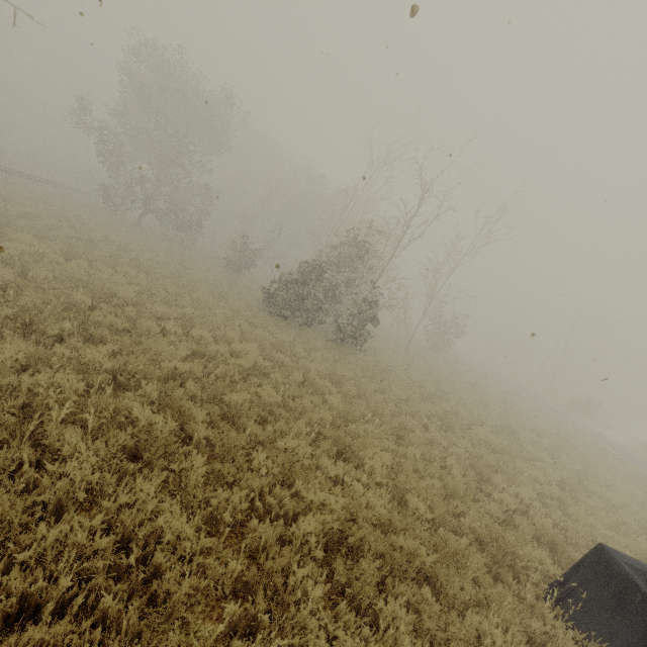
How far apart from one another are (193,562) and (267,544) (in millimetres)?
970

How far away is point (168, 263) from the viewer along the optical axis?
18.4m

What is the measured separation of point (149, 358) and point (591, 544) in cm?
1098

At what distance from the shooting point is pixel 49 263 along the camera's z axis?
1040cm

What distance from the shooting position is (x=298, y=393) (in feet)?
28.7

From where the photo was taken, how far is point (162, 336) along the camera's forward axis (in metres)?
8.73

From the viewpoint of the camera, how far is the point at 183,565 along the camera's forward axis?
363 centimetres

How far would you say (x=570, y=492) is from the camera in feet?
34.7

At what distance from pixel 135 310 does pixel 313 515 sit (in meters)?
7.44

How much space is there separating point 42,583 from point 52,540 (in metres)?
0.31

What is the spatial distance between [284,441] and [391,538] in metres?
2.24

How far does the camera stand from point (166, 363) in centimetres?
686

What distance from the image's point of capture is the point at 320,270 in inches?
685

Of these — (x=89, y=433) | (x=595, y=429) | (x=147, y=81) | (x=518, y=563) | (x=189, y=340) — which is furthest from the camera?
(x=595, y=429)

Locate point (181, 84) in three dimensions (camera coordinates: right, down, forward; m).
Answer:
(-10.34, -17.40, 23.55)

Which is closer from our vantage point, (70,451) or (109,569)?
(109,569)

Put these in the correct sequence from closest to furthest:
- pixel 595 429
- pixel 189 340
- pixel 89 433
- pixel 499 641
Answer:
pixel 499 641, pixel 89 433, pixel 189 340, pixel 595 429

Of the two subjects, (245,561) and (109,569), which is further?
(245,561)

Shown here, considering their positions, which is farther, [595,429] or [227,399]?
[595,429]

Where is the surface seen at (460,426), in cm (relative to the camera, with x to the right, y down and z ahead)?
(511, 383, 1208)

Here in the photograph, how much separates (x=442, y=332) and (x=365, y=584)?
93.8 ft

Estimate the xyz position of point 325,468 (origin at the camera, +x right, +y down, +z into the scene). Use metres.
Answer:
(0.03, 2.60, 5.81)
